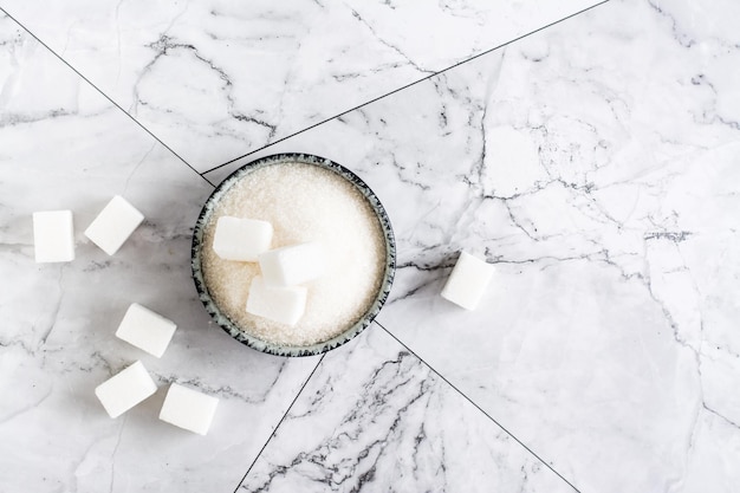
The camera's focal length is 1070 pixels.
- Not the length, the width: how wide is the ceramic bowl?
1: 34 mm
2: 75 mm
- 2: 75 mm
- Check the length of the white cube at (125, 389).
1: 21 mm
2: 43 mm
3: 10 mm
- 1: 21 mm
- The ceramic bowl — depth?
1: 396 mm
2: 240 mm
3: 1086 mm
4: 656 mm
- 1: 396 mm
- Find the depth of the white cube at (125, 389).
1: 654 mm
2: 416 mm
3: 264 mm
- 2: 416 mm
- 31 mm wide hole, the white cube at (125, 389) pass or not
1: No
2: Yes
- 2: Yes
